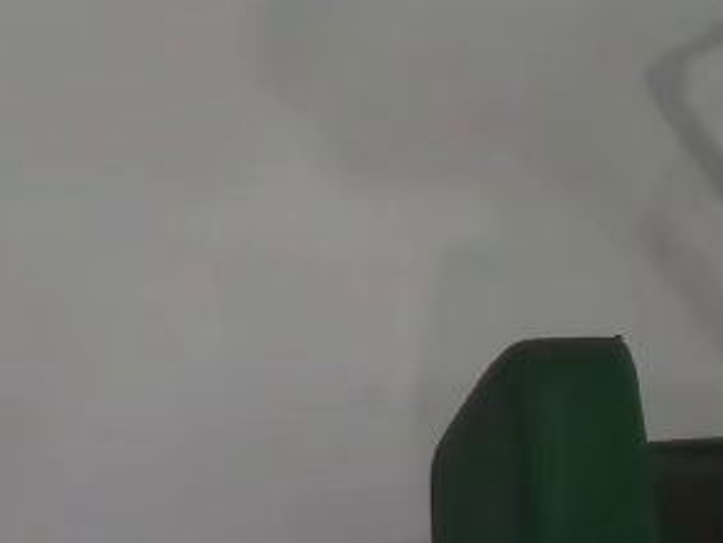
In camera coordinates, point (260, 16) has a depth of 14 inches.
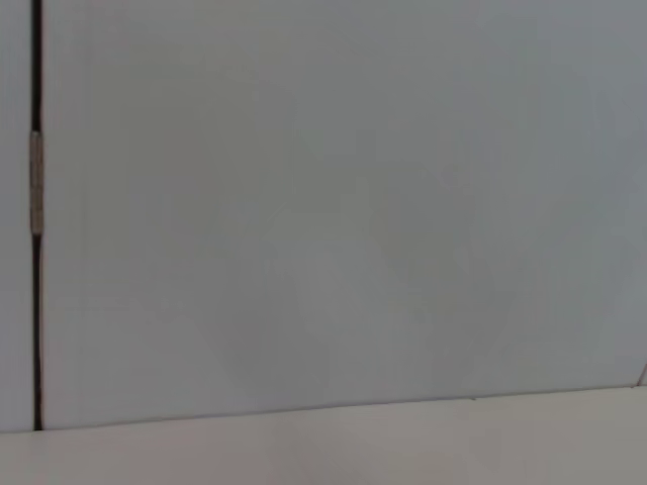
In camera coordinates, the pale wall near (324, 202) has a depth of 12 inches.
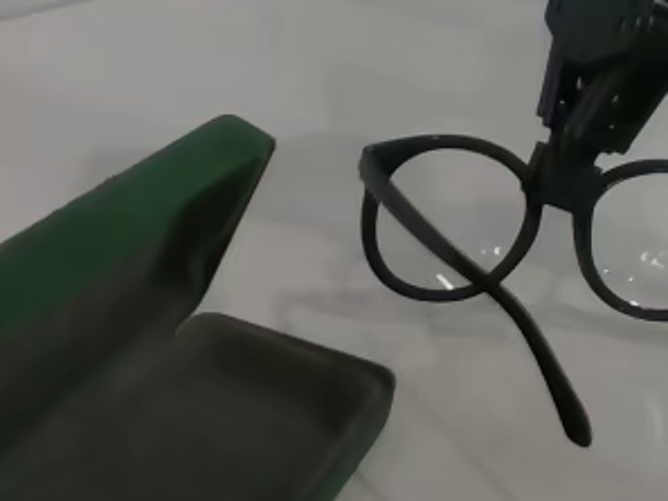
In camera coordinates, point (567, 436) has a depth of 16 inches.
